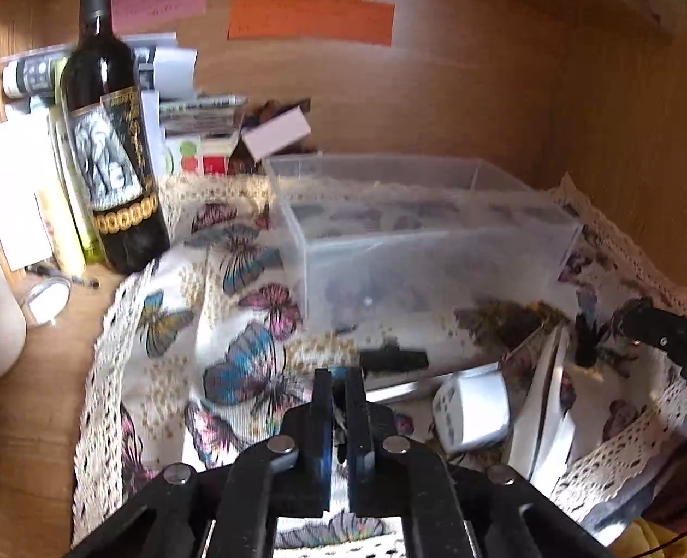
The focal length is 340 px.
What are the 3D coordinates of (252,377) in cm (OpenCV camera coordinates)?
(-5.5, 5.8, 19.0)

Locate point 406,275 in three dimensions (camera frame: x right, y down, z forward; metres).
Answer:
(0.041, -0.002, 0.214)

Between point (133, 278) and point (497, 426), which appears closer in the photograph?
point (497, 426)

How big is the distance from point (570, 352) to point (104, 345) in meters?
0.36

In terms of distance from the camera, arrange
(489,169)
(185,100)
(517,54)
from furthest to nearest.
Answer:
1. (517,54)
2. (489,169)
3. (185,100)

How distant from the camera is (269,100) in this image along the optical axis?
0.38 meters

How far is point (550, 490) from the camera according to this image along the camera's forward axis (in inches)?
4.32

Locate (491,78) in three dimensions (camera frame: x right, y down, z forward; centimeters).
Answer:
(22.6, -30.9, 41.0)

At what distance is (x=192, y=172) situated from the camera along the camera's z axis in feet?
0.99

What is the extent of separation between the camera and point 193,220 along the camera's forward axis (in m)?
0.32

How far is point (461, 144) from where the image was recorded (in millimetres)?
473

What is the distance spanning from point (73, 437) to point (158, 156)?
0.823 ft

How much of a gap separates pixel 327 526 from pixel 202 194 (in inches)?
12.35

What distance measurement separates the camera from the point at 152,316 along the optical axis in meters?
0.22

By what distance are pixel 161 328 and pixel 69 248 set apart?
161mm

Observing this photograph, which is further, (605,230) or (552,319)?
(605,230)

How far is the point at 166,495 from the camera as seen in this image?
5.6 cm

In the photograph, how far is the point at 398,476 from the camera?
7.1cm

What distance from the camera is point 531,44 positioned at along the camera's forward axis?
374 millimetres

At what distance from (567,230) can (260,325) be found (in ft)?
0.87

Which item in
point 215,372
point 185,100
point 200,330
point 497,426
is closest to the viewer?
point 497,426

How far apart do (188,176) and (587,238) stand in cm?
52.9

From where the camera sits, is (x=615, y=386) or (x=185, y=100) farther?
(x=185, y=100)
